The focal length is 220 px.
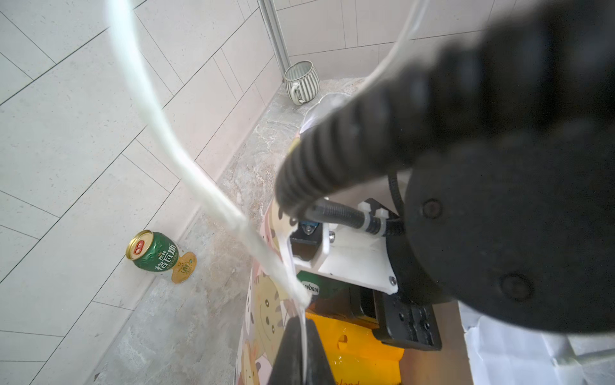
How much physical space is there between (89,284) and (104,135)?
0.259m

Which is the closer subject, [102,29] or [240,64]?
[102,29]

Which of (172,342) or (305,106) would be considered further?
(305,106)

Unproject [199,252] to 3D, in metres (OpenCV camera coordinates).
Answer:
(-0.216, 0.100, 0.475)

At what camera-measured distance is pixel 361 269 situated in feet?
0.446

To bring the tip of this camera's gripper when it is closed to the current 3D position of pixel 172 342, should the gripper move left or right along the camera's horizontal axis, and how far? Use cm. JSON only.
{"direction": "left", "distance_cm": 22.5}

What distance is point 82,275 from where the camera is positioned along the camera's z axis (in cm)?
38.8

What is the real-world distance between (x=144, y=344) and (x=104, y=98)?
42.1 centimetres

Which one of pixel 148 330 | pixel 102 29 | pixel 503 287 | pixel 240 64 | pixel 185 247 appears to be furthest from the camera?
pixel 240 64

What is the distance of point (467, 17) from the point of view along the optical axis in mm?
510

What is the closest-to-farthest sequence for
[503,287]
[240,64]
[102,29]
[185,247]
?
[503,287] → [102,29] → [185,247] → [240,64]

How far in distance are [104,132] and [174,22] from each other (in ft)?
0.843

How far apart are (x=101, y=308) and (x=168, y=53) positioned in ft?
1.636

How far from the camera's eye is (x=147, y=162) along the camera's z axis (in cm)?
44.8

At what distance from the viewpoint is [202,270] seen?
44.8 cm

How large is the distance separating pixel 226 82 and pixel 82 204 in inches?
16.26

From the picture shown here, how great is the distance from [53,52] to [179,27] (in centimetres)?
22.7

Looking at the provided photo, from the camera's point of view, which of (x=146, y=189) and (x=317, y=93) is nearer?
(x=146, y=189)

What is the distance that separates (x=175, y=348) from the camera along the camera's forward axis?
38.0 cm

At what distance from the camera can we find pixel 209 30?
1.682 feet

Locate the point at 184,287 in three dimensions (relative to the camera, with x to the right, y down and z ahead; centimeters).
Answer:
(-23.0, 15.9, 44.0)

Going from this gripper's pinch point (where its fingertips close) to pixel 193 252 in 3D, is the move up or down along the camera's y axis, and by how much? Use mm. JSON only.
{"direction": "down", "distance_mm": 49}

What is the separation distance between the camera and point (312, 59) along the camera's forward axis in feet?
2.378

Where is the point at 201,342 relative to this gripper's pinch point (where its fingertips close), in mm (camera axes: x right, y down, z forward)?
(-164, 173, 279)

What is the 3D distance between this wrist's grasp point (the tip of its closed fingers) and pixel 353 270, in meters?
0.054

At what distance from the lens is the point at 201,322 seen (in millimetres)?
391

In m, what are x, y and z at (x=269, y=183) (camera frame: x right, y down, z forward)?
(-0.067, -0.046, 0.518)
